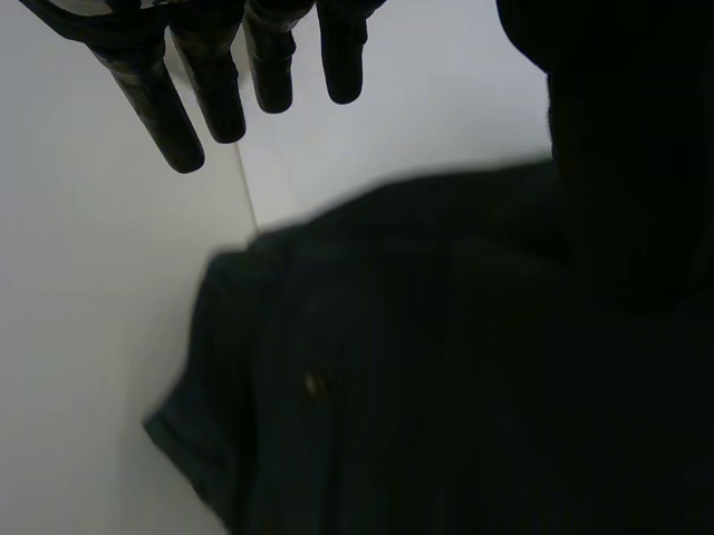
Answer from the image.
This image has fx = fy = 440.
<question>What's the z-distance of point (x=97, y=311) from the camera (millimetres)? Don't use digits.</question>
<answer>Four hundred thirty-three millimetres.</answer>
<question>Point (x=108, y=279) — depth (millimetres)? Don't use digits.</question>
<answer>Four hundred forty-five millimetres.</answer>
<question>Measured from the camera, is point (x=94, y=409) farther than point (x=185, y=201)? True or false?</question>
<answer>False.</answer>
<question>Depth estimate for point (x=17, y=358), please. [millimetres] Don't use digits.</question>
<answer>Four hundred four millimetres.</answer>
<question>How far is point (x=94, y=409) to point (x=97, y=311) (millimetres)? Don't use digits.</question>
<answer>Ninety-four millimetres.</answer>
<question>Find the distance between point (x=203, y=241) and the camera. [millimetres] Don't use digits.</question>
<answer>Four hundred eighty-four millimetres.</answer>
